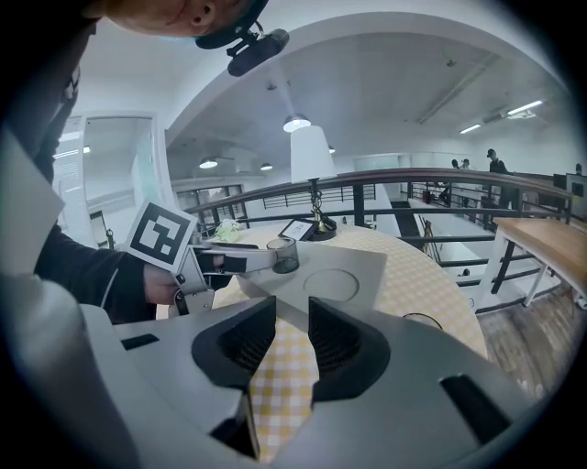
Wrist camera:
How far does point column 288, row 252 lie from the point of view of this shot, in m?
0.23 metres
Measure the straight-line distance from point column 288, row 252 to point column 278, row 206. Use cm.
624 centimetres
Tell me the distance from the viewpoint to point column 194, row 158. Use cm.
360 centimetres
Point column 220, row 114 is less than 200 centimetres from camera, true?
no
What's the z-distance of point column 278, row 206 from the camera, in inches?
249 inches
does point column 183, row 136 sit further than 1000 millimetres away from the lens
yes
